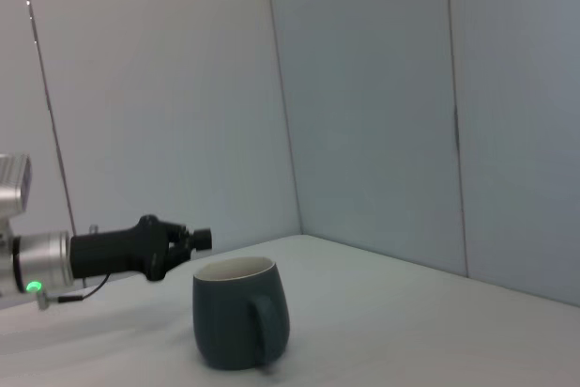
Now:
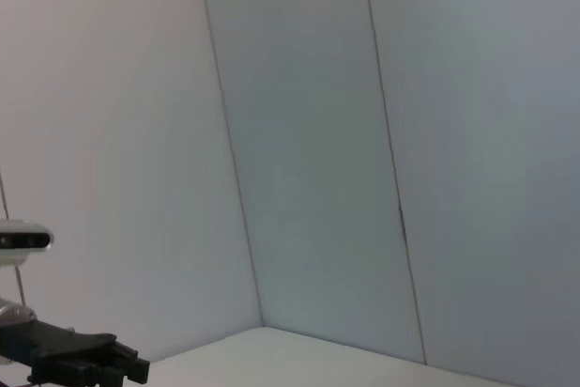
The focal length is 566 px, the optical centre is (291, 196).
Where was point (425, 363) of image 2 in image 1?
[466, 275]
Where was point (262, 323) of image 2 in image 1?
[301, 231]
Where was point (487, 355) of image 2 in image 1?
[535, 269]
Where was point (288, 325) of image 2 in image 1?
[327, 233]
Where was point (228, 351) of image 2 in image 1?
[266, 255]
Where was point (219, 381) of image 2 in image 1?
hidden
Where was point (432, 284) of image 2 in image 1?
[482, 195]
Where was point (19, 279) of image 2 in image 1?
[62, 172]
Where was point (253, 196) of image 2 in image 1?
[297, 101]
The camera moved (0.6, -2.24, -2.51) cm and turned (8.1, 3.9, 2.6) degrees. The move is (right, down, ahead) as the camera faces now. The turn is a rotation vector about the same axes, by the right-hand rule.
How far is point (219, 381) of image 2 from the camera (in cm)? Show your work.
Match in image 1: hidden, so can't triangulate
Depth by eye ≈ 77.5 cm
